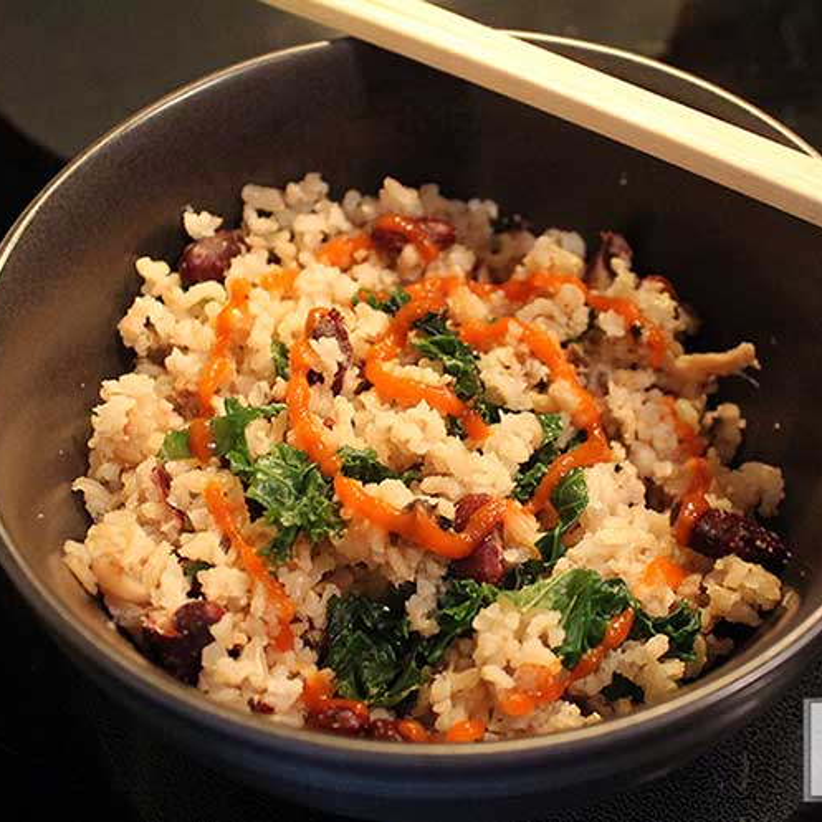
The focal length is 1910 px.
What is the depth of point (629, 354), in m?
0.346
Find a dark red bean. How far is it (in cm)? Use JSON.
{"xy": [738, 538], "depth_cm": 31.7}
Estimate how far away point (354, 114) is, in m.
0.359
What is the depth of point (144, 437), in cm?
32.2
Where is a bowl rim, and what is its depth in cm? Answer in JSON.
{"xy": [397, 751], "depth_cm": 26.3}
